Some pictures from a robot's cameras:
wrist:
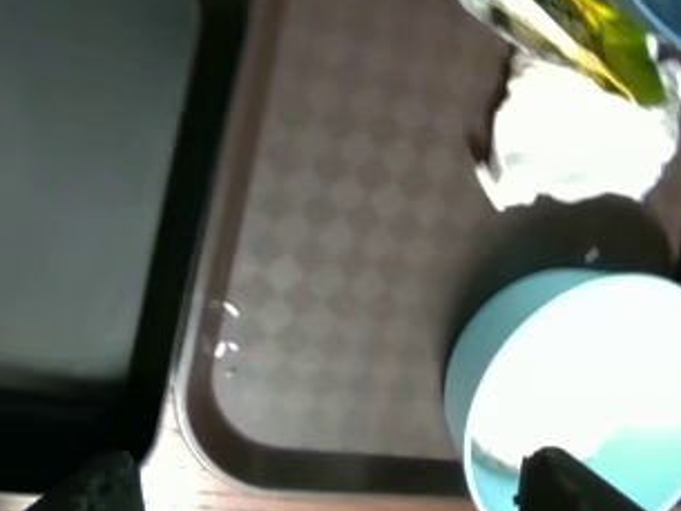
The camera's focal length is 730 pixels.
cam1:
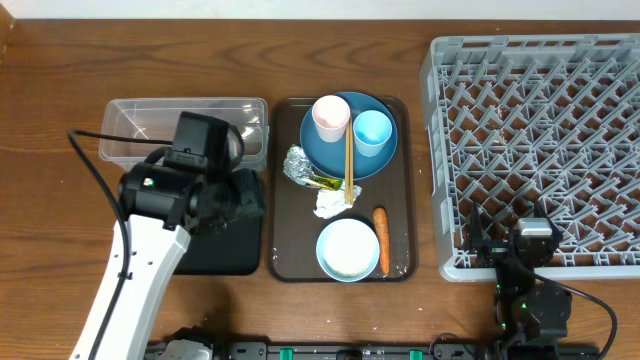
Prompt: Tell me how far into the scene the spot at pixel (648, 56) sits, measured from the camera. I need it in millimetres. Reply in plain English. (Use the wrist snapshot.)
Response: Its depth is about 274 mm.

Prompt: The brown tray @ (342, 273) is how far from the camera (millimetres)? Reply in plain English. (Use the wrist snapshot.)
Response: About 288 mm.

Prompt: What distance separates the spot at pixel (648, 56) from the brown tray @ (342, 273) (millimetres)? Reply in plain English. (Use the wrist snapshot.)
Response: 143 mm or so.

